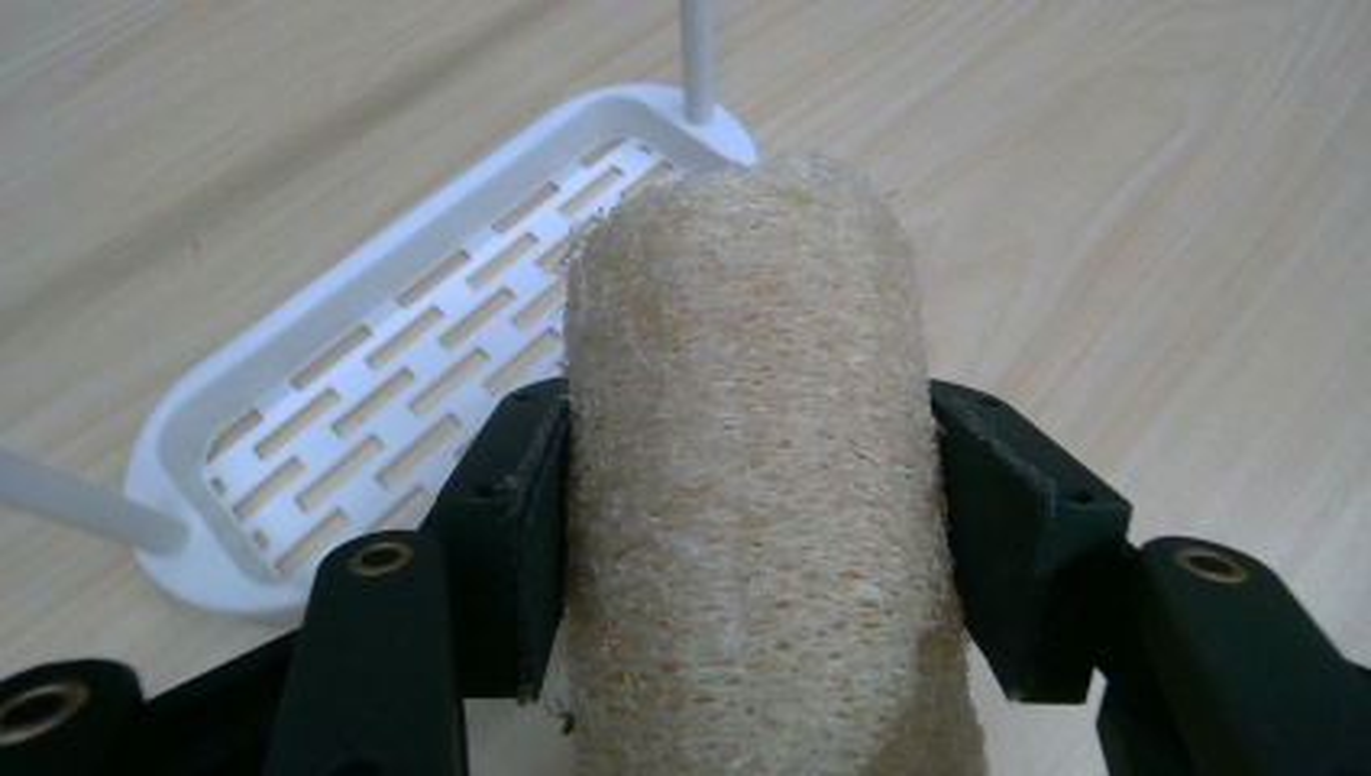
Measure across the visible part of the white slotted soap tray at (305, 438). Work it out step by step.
Actual size ≈ 16.6 cm
Opposite edges: (147, 565), (735, 120)
Size in the image = √((735 − 147)² + (565 − 120)²) = 737 px
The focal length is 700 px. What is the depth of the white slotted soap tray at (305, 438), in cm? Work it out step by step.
Distance from the camera = focal length × actual size / size in the image = 700 × 16.6 / 737 = 15.8 cm
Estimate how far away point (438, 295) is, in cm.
18.0
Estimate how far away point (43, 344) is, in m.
0.179
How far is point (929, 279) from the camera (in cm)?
18.0
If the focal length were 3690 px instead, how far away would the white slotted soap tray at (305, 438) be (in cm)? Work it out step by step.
Distance from the camera = focal length × actual size / size in the image = 3690 × 16.6 / 737 = 83.1 cm
